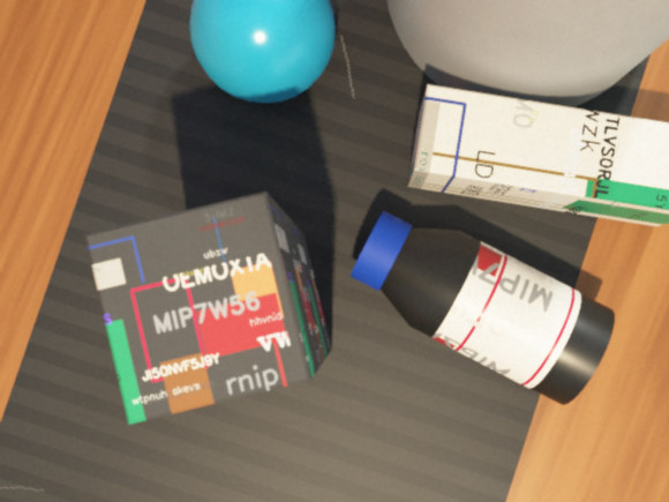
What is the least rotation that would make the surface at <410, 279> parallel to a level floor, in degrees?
Approximately 31 degrees
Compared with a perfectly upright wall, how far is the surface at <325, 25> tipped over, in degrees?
Approximately 23 degrees
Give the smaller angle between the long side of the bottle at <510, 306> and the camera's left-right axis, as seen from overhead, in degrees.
Approximately 27 degrees
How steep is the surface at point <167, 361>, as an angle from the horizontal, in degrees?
Approximately 0 degrees
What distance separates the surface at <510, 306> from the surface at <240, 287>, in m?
Approximately 0.127 m
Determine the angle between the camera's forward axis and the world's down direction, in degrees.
Approximately 4 degrees
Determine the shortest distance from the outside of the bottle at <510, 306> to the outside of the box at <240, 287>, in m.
Approximately 0.015 m
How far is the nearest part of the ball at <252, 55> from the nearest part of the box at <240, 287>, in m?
Approximately 0.052 m
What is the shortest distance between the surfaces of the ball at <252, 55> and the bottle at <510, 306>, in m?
Approximately 0.059 m
